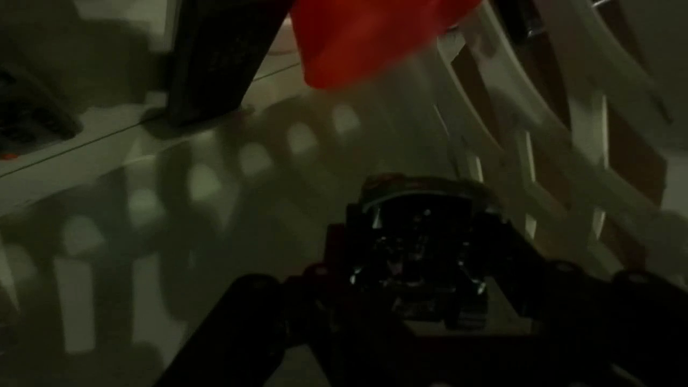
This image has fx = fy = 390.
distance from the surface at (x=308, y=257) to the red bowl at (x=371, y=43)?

I'd say 17.6 cm.

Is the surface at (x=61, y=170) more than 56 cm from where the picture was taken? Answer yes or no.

No

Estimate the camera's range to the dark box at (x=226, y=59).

20.9 cm or so.

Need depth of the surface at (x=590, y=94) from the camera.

I'd say 21.5 cm.

